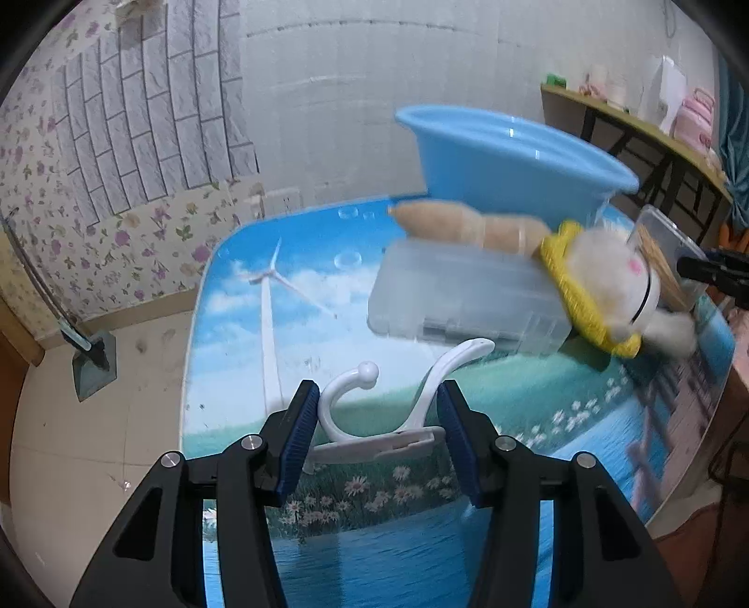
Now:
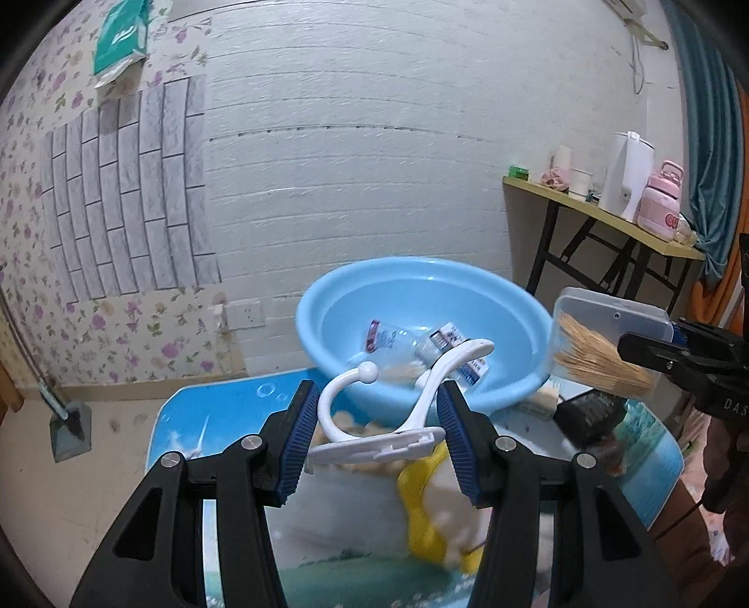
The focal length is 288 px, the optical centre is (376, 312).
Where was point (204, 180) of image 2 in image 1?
[241, 73]
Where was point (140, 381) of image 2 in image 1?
[168, 294]
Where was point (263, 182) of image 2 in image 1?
[305, 71]
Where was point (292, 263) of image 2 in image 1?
[334, 148]
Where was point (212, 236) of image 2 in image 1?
[249, 126]
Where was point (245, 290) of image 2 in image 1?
[284, 178]
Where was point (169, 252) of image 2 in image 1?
[202, 147]
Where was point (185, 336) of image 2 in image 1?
[217, 235]
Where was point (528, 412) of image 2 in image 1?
hidden
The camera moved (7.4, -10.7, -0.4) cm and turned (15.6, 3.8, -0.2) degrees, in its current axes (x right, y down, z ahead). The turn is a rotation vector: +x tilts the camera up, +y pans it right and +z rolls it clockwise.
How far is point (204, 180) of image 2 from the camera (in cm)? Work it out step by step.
Same point in image 1: (241, 73)
Lens distortion: too large to triangulate
Estimated depth ≈ 57.1 cm
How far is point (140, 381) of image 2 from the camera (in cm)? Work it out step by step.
Same point in image 1: (168, 294)
Lens distortion: too large to triangulate
Estimated depth ≈ 79.2 cm
